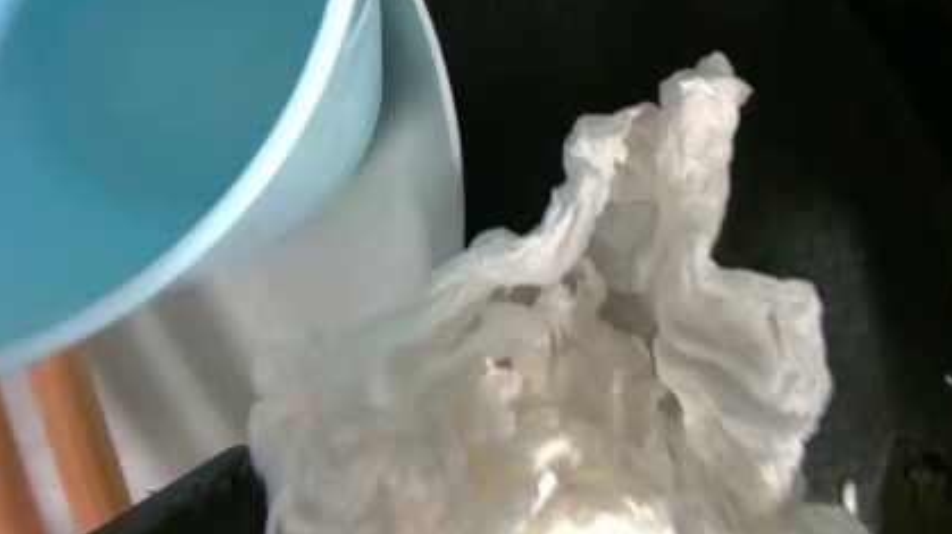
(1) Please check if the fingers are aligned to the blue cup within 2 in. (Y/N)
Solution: N.
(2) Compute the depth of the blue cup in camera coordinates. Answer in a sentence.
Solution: Judging by eye, the blue cup is 5.4 in from the camera.
